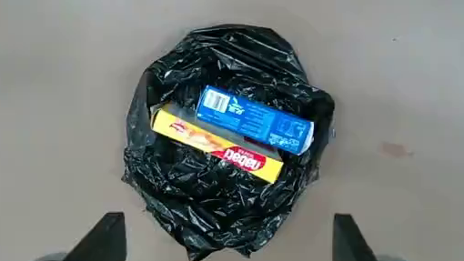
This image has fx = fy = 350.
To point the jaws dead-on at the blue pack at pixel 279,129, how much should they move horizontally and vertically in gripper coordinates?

Right 4.8 centimeters, down 3.8 centimeters.

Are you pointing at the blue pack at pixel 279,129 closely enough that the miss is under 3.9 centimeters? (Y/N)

N.

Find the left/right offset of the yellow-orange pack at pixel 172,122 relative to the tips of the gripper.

Left 10.9 centimeters.

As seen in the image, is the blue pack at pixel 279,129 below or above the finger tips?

Above.

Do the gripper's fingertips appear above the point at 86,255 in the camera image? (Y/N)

Y.

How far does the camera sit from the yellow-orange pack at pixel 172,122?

50.8 centimeters.

